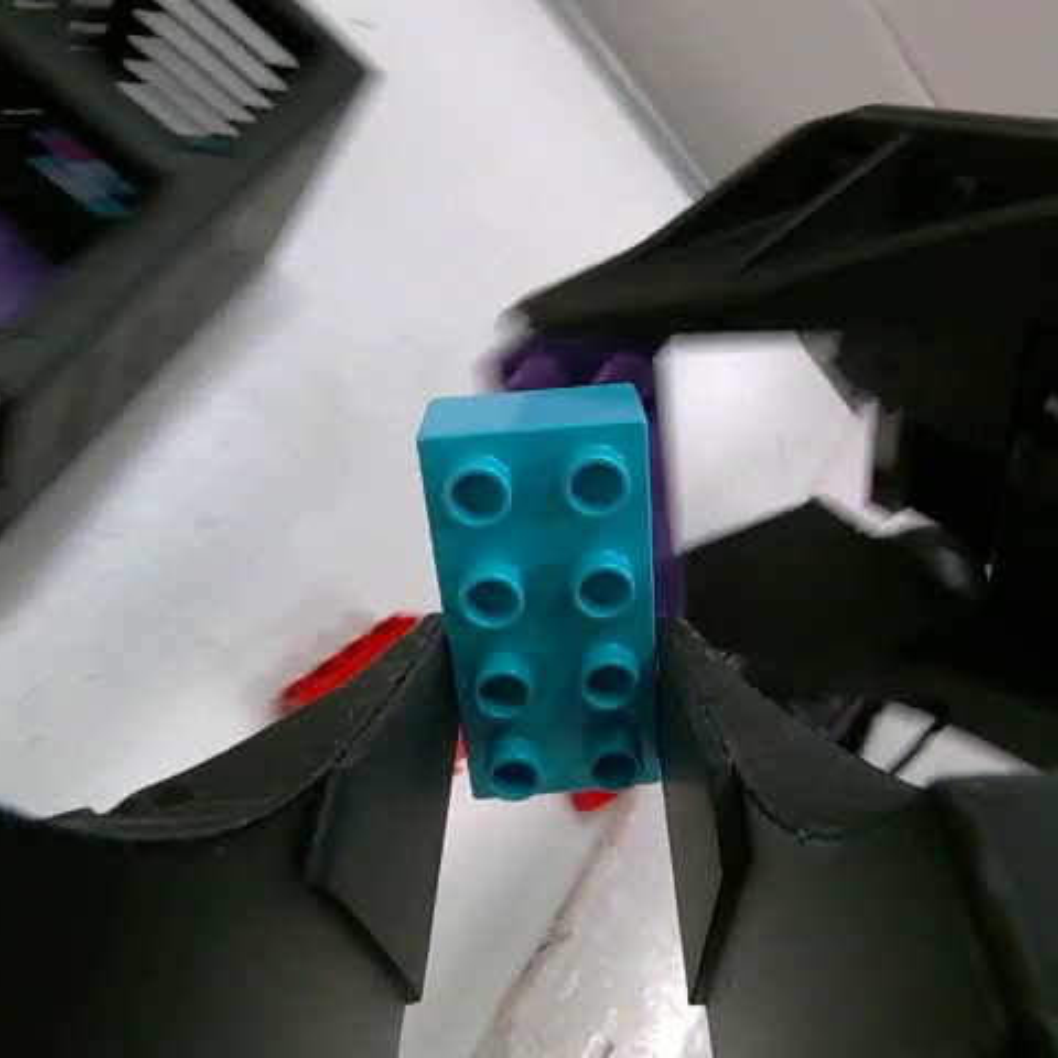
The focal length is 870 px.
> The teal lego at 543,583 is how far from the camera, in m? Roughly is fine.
I'd estimate 0.13m.
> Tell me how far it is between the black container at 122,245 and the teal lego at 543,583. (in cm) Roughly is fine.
approx 19cm
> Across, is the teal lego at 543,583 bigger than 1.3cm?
Yes.
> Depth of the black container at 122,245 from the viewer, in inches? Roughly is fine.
10in, roughly.
